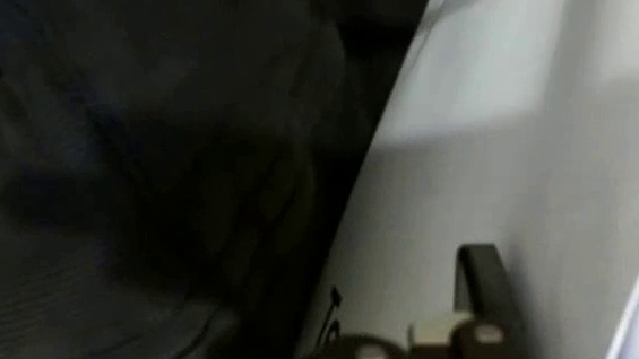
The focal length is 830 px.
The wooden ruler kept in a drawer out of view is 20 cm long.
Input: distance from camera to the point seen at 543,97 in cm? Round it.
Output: 16cm.
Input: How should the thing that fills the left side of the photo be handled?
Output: It looks soft and creased, so pinch it gently by a fold and lift slowly without snagging it.
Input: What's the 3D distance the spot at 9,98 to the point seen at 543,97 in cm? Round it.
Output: 14cm.
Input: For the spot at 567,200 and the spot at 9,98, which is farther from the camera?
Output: The spot at 9,98.
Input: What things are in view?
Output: Dark creased material, a pale smooth surface, part of a black gripper
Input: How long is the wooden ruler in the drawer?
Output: The wooden ruler is 20 cm long.
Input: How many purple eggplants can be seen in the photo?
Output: There are no purple eggplants in the photo.
